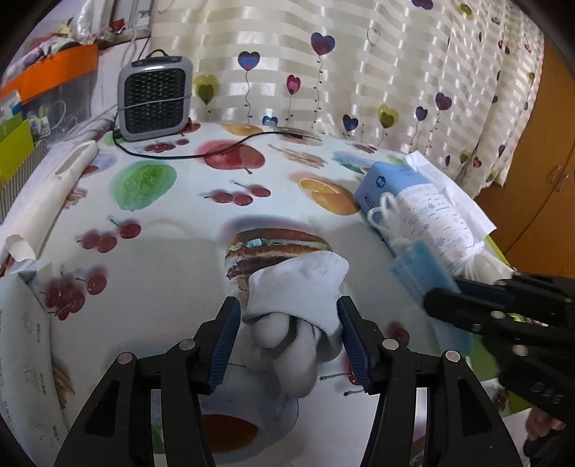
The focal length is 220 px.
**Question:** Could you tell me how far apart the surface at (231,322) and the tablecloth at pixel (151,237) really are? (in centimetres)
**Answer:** 11.5 cm

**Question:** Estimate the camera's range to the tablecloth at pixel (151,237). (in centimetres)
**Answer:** 16.0 cm

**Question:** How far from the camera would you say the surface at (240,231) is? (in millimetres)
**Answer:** 187 mm

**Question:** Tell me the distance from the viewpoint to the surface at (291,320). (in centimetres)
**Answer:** 10.1 cm

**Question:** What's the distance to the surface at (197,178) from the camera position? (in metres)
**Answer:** 0.225 m

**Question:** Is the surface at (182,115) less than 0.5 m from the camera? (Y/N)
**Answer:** Y

